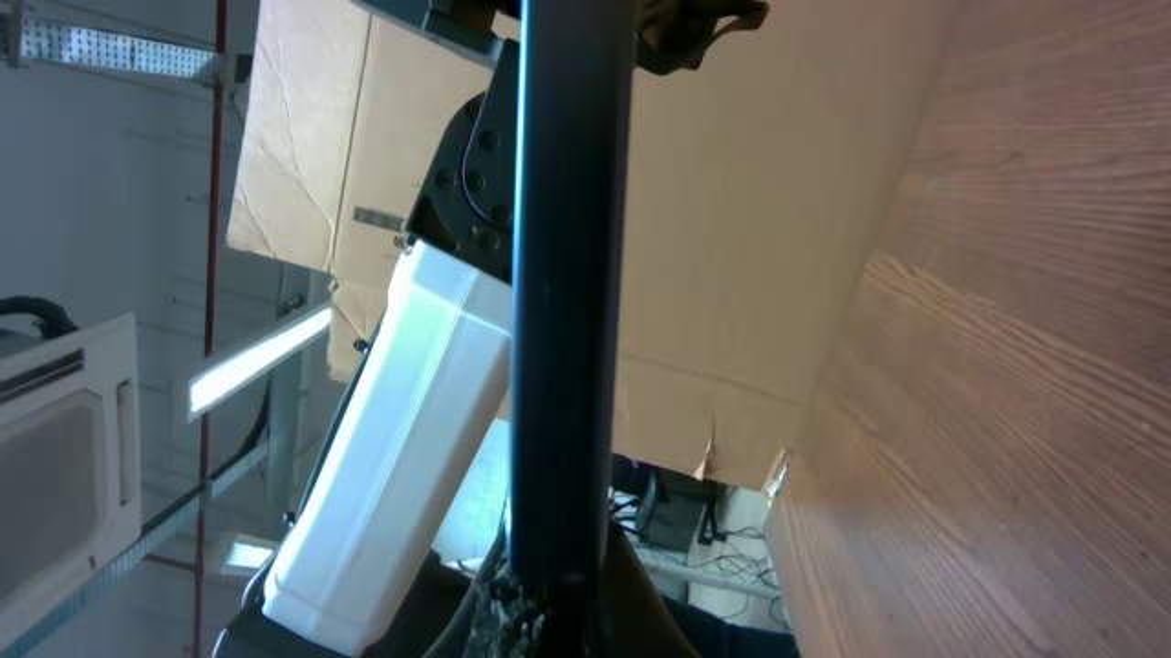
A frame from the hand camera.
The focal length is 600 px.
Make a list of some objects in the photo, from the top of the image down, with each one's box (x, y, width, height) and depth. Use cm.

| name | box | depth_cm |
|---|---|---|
| brown cardboard sheet | [231, 0, 713, 490] | 74.2 |
| brown cardboard sheet | [227, 0, 144, 271] | 76.2 |
| fluorescent ceiling light | [187, 303, 144, 116] | 284.2 |
| white air conditioner | [0, 314, 141, 335] | 199.3 |

